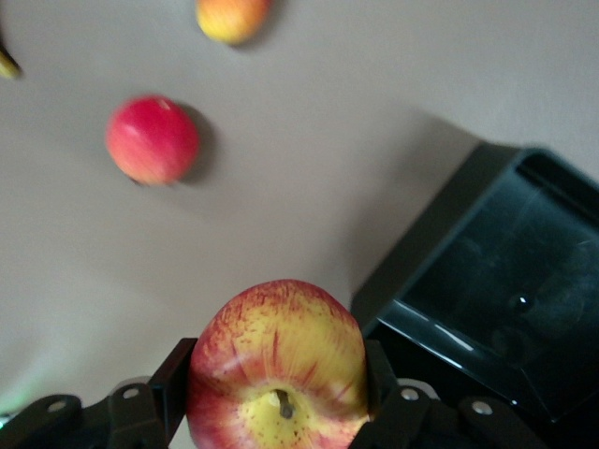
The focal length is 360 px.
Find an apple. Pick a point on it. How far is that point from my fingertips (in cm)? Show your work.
Where the fingertips would meet: pixel (279, 365), depth ≈ 16.4 cm
Apple: pixel (277, 376), depth ≈ 12.9 cm
Ahead = object depth − fingertip depth = 12.9 − 16.4 = -3.5 cm
Right of the fingertips ≈ 0.1 cm
Down from the fingertips ≈ -0.9 cm
Total distance = √(ahead² + right² + down²) = √((-3.5)² + 0.1² + (-0.9)²) = 3.6 cm
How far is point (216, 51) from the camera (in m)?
0.34
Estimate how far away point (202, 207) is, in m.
0.40
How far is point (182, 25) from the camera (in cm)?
33.5
